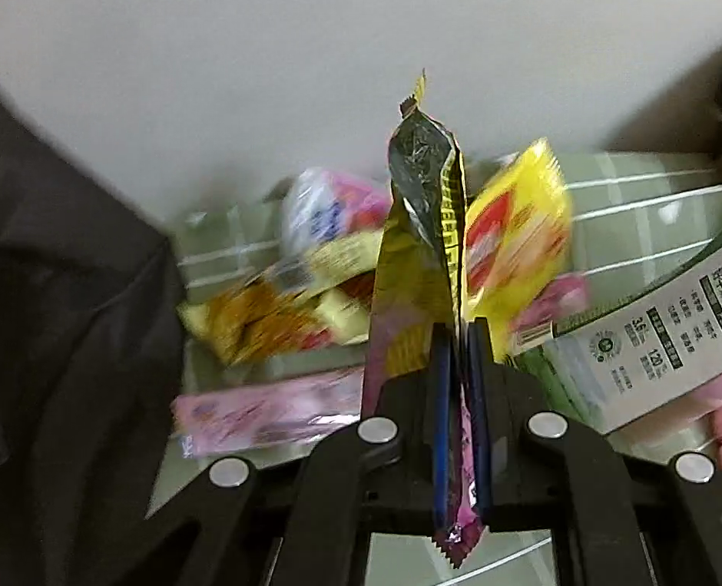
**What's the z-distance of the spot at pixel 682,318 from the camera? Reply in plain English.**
Estimated at 16.0 centimeters.

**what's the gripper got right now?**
It's pinching a shiny yellow and pink packet that's seen edge-on between its jaws.

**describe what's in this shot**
A black two-jaw gripper holds up a packet over a green surface with white lines, with colorful wrappers and a printed white and green package around it, dark fabric on the left and a pale wall behind.

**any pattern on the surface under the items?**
Yes, it's green with white lines running across it.

